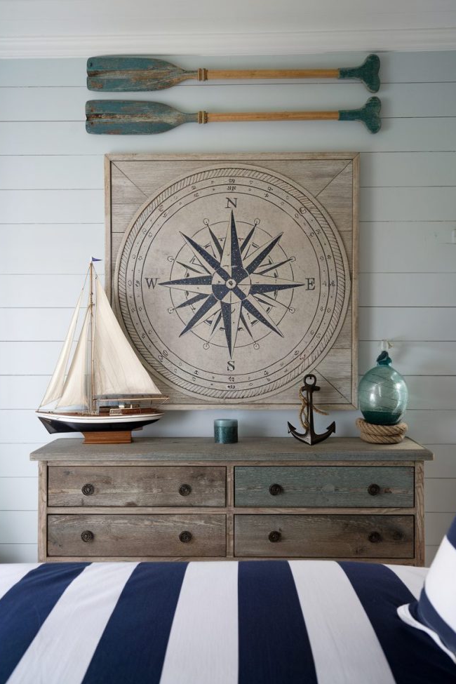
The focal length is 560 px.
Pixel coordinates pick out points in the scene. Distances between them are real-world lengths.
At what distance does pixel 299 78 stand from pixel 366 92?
0.31 m

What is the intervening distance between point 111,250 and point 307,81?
1166 mm

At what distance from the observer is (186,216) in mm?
2526

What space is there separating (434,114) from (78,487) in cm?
222

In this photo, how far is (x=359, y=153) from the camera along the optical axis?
2.52m

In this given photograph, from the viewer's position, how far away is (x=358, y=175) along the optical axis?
2493 millimetres

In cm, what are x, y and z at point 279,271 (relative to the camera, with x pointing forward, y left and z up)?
(252, -23, 32)

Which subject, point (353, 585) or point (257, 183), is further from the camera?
point (257, 183)

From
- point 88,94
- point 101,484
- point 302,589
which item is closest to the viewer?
point 302,589

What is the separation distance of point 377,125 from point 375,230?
18.2 inches

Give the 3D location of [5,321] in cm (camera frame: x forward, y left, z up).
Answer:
(258, 103, 9)

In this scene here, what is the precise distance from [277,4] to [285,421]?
5.79 feet

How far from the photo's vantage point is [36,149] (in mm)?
2569

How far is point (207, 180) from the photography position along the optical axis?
2.52 metres

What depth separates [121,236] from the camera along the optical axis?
253cm

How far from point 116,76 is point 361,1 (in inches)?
42.9

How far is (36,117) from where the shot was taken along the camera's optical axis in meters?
2.57

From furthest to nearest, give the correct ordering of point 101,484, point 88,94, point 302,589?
point 88,94 > point 101,484 > point 302,589

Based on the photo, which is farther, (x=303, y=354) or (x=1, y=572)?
(x=303, y=354)

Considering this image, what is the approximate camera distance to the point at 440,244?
253 cm

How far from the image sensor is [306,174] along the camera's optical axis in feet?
8.22

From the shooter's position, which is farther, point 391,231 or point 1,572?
point 391,231

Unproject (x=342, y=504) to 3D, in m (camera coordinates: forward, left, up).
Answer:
(2.13, -0.44, -0.62)
